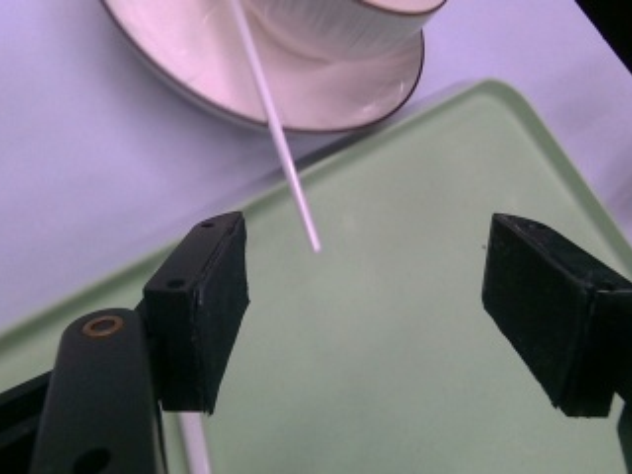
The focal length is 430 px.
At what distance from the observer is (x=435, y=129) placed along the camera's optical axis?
27.2cm

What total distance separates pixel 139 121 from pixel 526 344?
0.595 feet

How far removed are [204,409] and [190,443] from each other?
0.10 m

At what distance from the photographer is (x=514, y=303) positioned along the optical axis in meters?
0.09

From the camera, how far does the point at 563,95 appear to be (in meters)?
0.35

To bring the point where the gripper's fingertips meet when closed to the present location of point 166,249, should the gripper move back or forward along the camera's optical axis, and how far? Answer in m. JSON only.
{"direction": "forward", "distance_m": 0.059}

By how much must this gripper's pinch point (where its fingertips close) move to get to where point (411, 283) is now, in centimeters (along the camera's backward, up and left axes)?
(-11.2, -1.8, -3.8)

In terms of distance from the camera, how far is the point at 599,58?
0.40m

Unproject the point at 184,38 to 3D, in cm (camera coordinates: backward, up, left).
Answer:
(-21.4, 10.0, 6.6)

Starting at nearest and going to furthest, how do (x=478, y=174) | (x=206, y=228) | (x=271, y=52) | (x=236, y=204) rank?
(x=206, y=228) < (x=236, y=204) < (x=271, y=52) < (x=478, y=174)

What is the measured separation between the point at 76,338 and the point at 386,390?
15.9cm

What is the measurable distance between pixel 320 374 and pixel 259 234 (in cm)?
6.8

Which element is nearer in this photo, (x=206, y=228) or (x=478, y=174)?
(x=206, y=228)

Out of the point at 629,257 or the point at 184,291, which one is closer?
the point at 184,291

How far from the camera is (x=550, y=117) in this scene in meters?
0.33

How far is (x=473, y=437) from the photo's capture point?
0.21 m

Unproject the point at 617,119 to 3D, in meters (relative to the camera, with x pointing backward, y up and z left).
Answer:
(-0.373, 0.105, -0.268)

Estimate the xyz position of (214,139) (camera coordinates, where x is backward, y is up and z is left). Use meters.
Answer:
(-0.208, 0.047, 0.049)

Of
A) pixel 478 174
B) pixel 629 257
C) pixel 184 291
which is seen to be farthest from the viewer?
pixel 629 257

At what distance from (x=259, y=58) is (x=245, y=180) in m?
0.07

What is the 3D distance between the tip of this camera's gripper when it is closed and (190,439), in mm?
101

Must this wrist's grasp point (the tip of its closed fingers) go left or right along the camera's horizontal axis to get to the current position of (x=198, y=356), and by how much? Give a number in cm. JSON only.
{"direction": "left", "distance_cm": 3.2}

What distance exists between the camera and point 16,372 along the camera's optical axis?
14.3 cm

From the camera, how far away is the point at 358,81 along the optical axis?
0.789 feet

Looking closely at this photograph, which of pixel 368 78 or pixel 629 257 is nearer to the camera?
pixel 368 78

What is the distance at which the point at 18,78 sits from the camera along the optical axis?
181 mm

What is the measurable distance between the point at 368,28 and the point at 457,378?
0.569 feet
